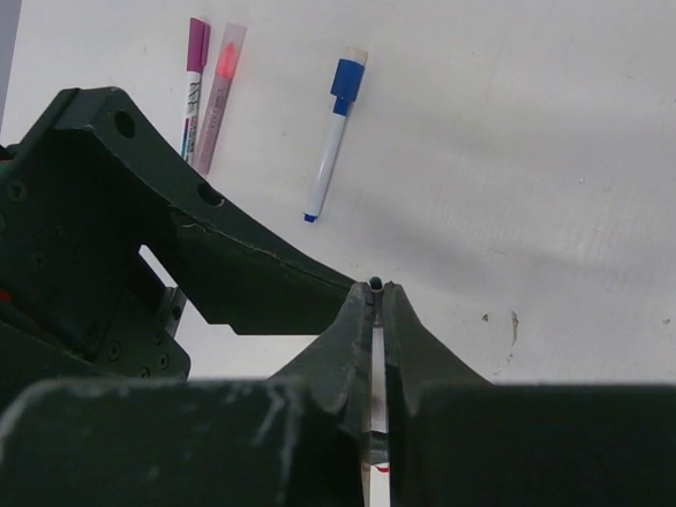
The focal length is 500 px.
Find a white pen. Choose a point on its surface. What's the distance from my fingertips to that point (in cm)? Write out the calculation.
Where the fingertips would meet: at (380, 294), depth ~ 14.9 cm
White pen: at (352, 63), depth ~ 30.4 cm
Forward = object depth - fingertip depth = 30.4 - 14.9 = 15.5 cm
Right of the fingertips ~ -1.9 cm
Down from the fingertips ~ -12.2 cm
Total distance = sqrt(forward**2 + right**2 + down**2) = sqrt(15.5**2 + (-1.9)**2 + (-12.2)**2) = 19.8 cm
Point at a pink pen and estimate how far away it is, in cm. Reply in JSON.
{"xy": [232, 39], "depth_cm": 36.9}
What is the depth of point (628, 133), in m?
0.24
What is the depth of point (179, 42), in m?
0.40
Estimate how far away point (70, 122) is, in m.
0.13
